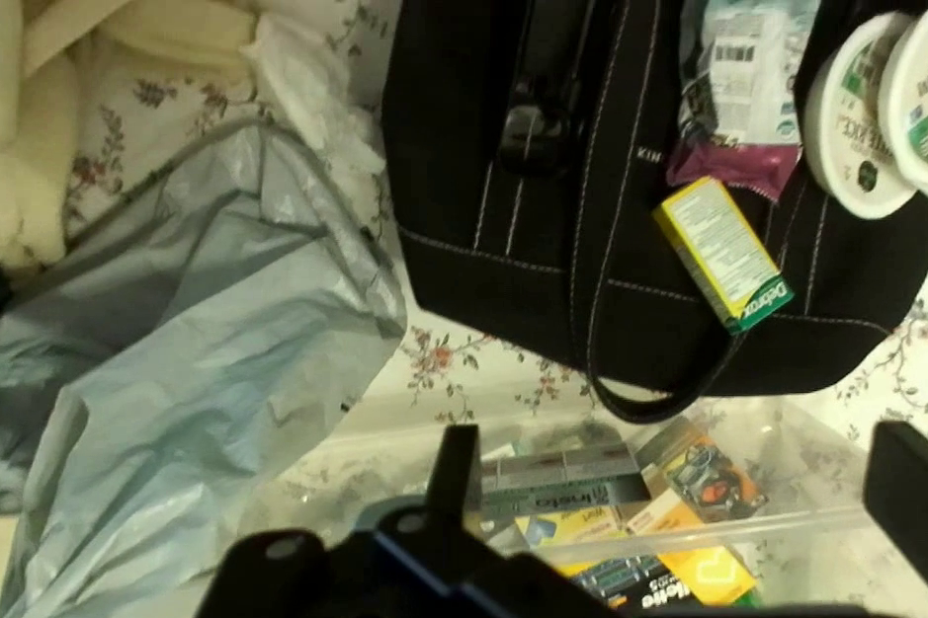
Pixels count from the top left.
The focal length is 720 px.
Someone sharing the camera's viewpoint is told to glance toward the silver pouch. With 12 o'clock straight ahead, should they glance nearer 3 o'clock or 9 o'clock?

3 o'clock

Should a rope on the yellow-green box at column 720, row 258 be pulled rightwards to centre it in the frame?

no

